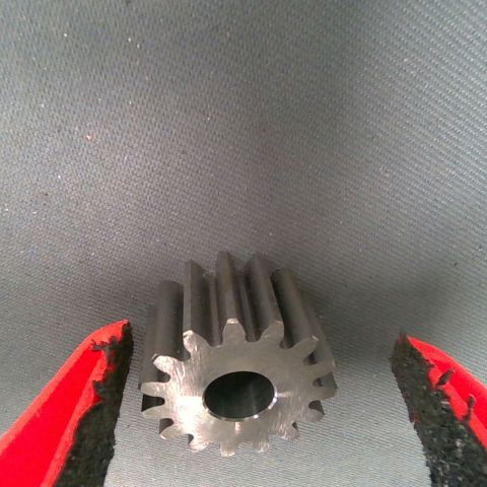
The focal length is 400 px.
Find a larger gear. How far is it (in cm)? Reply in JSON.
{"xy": [237, 367], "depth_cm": 7.9}
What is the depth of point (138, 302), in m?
0.100
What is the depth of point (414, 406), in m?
0.089
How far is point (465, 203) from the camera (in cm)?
9.3
